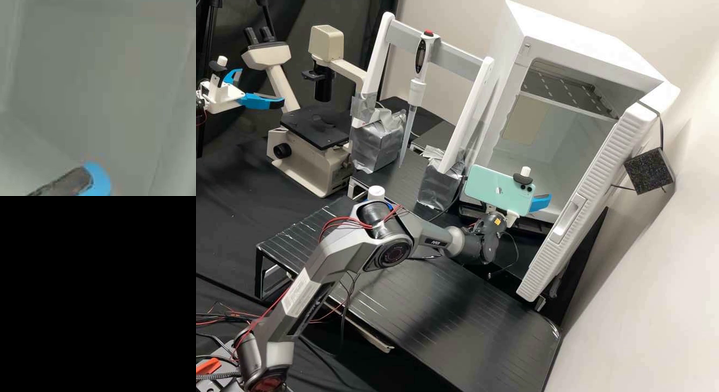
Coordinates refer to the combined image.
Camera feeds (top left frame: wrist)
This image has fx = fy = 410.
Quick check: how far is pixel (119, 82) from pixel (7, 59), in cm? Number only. 18.4
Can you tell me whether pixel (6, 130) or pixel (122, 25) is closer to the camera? pixel (122, 25)
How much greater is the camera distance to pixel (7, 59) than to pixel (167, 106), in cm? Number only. 18.0
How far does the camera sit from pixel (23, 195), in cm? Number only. 27.5
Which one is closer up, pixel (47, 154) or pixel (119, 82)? pixel (119, 82)
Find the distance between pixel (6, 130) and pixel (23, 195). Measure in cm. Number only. 13.7
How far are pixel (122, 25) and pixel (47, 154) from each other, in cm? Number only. 12.9
